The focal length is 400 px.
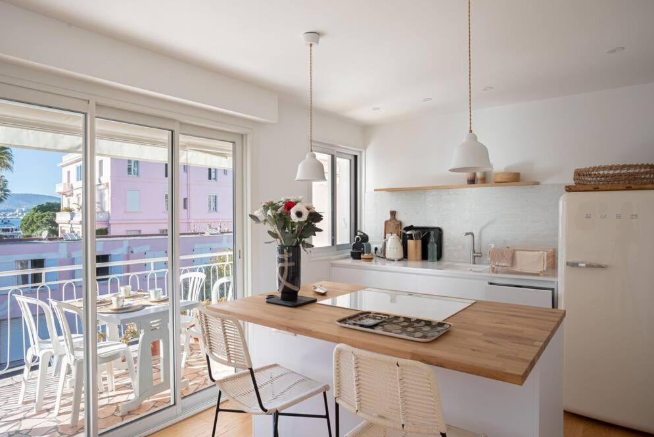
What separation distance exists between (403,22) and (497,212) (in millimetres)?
2397

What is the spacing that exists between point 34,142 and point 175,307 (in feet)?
4.58

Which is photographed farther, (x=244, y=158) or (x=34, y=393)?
(x=244, y=158)

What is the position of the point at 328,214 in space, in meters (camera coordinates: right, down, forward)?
(0.02, -0.04, 4.59)

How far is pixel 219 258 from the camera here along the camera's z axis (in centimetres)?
333

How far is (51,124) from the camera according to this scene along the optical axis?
7.72ft

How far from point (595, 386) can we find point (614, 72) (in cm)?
231

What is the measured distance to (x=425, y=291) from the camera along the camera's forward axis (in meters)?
3.75

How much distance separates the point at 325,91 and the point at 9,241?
97.7 inches

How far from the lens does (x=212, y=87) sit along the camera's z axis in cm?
297

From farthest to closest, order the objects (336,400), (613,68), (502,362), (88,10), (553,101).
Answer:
(553,101), (613,68), (88,10), (336,400), (502,362)

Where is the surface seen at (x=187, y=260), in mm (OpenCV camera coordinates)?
(-1068, 320, 3080)

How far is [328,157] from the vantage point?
4.51 metres

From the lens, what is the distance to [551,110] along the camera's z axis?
12.1 feet

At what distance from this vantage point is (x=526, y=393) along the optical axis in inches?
58.6

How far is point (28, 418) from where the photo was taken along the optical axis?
2.28m

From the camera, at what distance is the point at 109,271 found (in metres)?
2.62

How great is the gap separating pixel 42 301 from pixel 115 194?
76cm

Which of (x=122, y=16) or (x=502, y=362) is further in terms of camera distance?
(x=122, y=16)

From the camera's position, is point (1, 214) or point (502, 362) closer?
point (502, 362)

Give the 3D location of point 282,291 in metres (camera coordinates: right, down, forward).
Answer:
(-0.24, 0.40, 2.20)

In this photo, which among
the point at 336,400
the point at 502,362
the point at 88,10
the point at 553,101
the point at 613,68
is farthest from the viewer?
the point at 553,101

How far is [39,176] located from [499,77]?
127 inches
